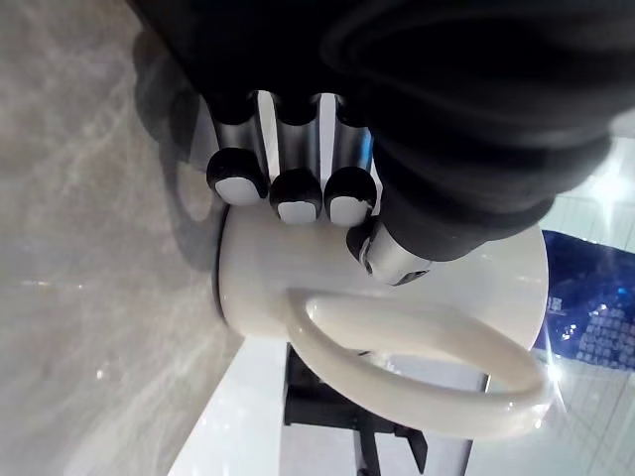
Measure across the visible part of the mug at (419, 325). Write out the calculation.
True size: about 12.7 cm
Edge pixels: (222, 310), (536, 335)
Size in pixels = sqrt((536 - 222)^2 + (335 - 310)^2) = 315 px
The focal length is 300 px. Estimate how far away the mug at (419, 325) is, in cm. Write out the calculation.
Depth = focal length * true size / size in pixels = 300 * 12.7 / 315 = 12.1 cm
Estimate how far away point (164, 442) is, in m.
0.102
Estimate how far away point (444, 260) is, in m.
0.090
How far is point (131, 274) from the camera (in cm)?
7.5
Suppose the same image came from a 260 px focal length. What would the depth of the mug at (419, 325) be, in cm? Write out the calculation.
Depth = focal length * true size / size in pixels = 260 * 12.7 / 315 = 10.5 cm
